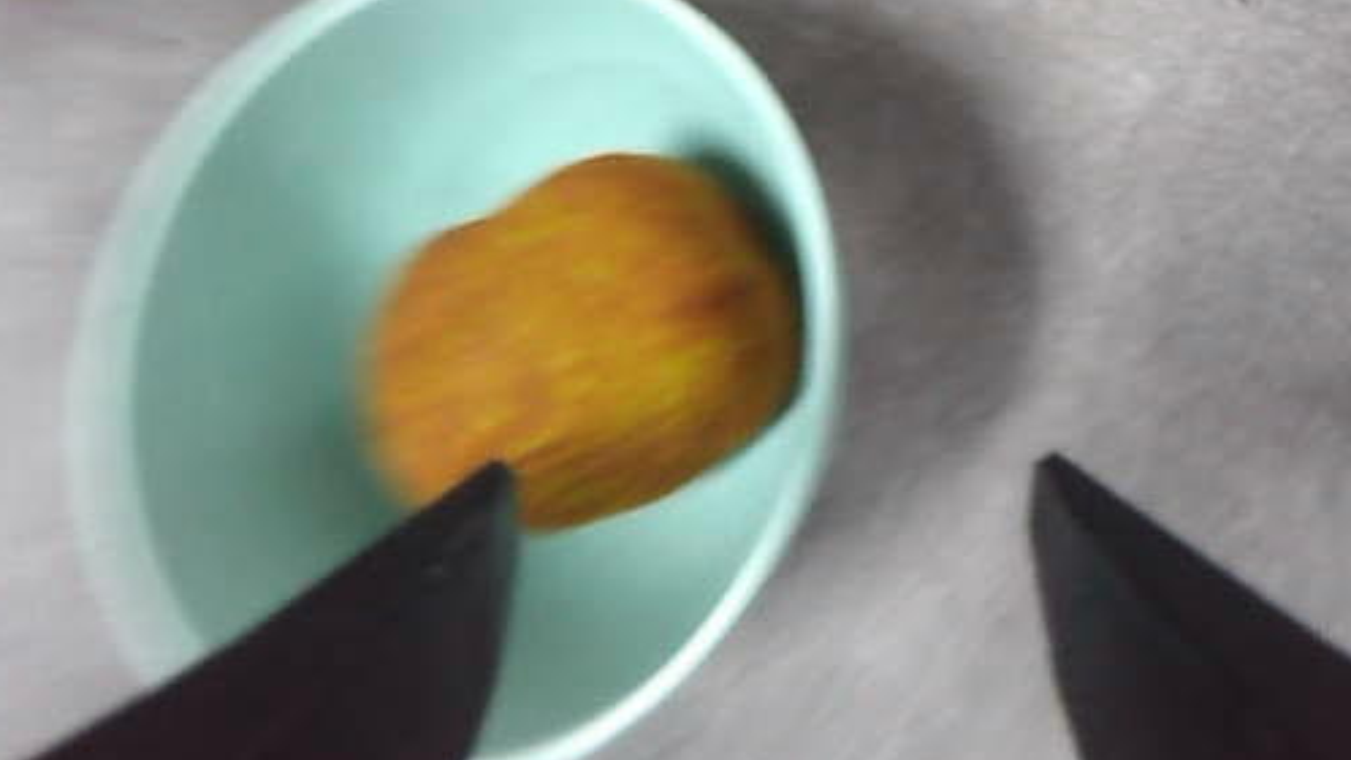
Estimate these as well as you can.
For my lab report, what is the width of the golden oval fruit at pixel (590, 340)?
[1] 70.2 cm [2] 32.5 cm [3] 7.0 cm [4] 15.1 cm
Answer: [3] 7.0 cm
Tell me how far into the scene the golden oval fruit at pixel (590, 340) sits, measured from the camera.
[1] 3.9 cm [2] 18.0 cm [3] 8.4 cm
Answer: [2] 18.0 cm
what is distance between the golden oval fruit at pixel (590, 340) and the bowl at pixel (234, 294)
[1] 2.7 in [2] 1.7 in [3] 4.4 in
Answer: [1] 2.7 in
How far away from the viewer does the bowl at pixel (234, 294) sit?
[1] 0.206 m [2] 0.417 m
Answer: [1] 0.206 m
